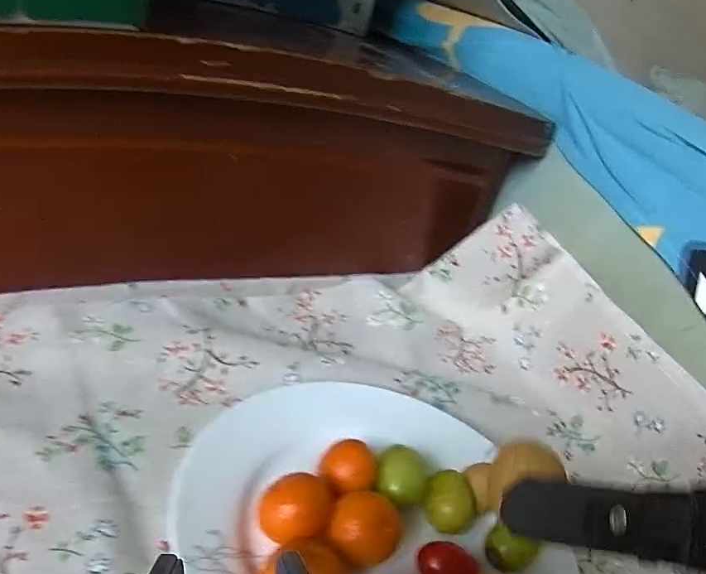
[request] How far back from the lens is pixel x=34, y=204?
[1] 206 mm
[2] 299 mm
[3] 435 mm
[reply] 2
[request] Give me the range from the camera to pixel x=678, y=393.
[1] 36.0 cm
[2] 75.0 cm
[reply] 1
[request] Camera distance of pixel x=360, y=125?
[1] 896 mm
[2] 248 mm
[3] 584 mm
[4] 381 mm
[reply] 4
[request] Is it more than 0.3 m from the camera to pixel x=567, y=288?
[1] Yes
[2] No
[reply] 1
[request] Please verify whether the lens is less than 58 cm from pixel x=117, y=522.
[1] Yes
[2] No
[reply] 1
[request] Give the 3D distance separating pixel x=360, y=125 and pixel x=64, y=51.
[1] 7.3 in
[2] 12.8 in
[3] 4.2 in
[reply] 1
